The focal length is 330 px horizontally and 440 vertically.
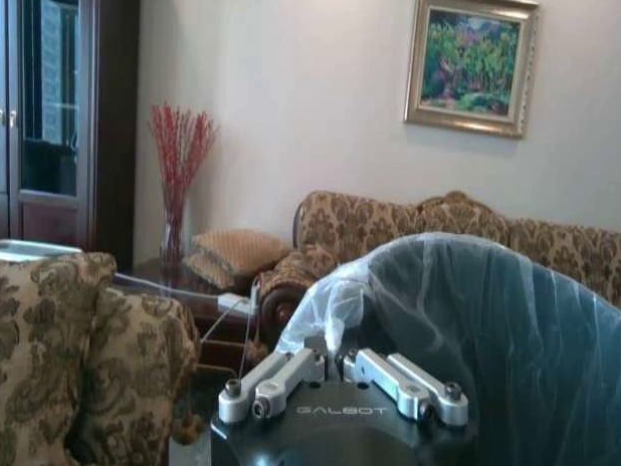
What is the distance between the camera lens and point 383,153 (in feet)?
7.32

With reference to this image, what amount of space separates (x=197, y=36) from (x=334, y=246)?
4.602 ft

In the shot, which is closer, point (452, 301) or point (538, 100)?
point (452, 301)

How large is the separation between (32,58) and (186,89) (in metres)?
0.80

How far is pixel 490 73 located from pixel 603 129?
841 millimetres

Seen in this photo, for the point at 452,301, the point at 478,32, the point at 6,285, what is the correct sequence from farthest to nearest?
1. the point at 478,32
2. the point at 6,285
3. the point at 452,301

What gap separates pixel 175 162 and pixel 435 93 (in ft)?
5.69

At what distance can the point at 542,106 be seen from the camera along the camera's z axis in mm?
2200

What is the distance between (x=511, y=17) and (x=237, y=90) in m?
1.86

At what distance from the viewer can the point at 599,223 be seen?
7.322 feet

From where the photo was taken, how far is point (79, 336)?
773mm

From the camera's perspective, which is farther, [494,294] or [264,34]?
[264,34]

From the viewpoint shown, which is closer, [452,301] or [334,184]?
[452,301]

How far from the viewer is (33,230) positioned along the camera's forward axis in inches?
73.73

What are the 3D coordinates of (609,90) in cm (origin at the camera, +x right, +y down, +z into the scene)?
(203.4, -72.5, 219.1)

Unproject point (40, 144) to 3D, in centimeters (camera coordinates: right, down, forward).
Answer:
(-153.4, -37.9, 187.3)

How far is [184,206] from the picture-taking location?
2.11 metres

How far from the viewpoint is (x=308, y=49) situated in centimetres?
219.3

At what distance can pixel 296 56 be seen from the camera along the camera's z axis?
2197 millimetres

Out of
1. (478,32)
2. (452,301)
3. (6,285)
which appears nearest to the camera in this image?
(452,301)

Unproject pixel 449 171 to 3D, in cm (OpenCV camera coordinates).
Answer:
(96.0, -32.1, 223.6)

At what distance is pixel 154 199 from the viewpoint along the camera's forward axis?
2.26m

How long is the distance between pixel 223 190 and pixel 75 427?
159.1 centimetres
